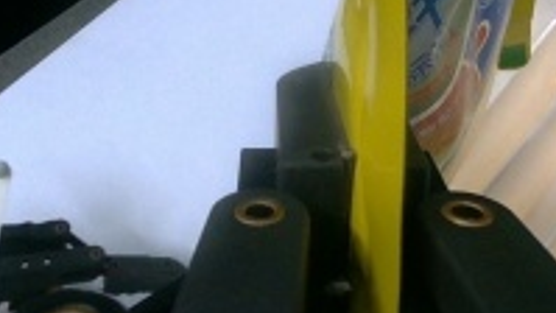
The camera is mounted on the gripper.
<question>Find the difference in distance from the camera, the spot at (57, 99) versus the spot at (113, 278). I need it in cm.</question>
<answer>About 14.0 centimetres.</answer>
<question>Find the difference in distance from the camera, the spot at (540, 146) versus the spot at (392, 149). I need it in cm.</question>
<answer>About 22.8 centimetres.</answer>
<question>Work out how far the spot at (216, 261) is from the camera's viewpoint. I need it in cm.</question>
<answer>About 6.6 centimetres.</answer>
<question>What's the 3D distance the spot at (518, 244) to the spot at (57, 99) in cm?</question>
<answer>About 42.9 centimetres.</answer>
